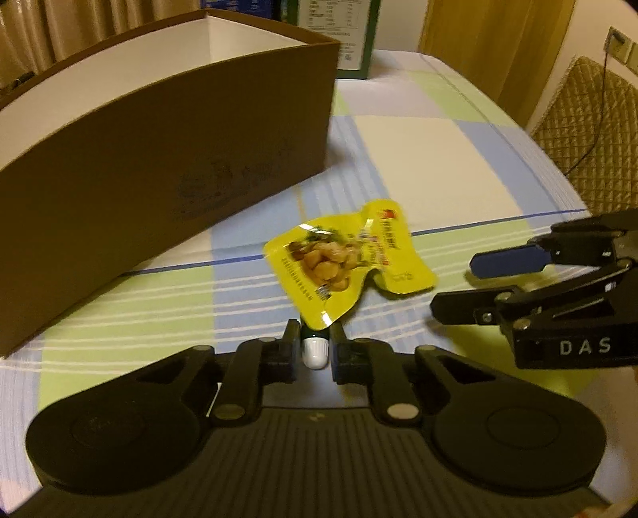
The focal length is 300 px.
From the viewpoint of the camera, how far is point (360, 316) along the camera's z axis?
0.583 feet

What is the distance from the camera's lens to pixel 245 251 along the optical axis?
7.85 inches

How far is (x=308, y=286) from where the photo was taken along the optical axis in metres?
0.174

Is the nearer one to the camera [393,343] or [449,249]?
[393,343]

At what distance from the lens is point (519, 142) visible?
0.327 metres

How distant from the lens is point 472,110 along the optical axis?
14.21 inches

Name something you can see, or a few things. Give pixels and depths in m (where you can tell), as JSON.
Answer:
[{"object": "quilted chair", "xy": [586, 131]}, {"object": "yellow spouted snack pouch", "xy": [347, 256], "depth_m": 0.183}, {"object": "brown cardboard box", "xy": [160, 151], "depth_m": 0.136}]

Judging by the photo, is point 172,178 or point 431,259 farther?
point 431,259

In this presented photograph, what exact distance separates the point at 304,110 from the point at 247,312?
13.6 centimetres

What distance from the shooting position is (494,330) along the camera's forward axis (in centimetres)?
17.5

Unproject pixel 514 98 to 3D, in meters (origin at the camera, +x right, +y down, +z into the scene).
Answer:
(0.570, -0.447, 0.626)

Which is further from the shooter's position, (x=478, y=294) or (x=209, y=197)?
(x=209, y=197)

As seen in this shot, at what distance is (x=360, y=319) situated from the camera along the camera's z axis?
0.580ft

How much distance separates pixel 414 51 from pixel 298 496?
70.9cm

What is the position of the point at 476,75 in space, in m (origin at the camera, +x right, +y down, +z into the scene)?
(0.392, -0.437, 0.554)

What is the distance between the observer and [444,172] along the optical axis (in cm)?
26.5

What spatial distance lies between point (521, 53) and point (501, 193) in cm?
62.0

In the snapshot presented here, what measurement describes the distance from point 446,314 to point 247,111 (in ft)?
0.520
